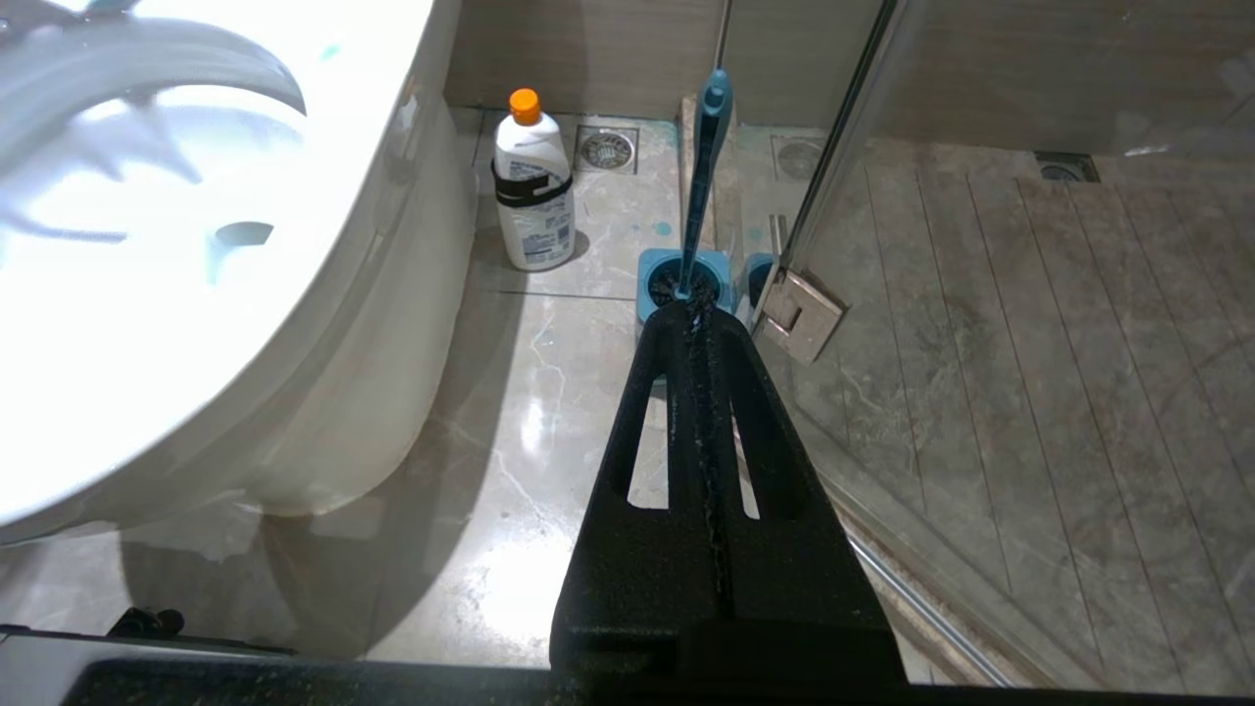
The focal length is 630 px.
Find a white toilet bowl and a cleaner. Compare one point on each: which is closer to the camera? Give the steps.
White toilet bowl: at (224, 354), depth: about 35.0 cm
Cleaner: at (529, 165), depth: about 68.3 cm
Comparison: 35.0 < 68.3
Closer: white toilet bowl
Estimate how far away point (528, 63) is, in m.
0.893
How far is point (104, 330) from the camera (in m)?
0.518
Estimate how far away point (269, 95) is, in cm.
54.8
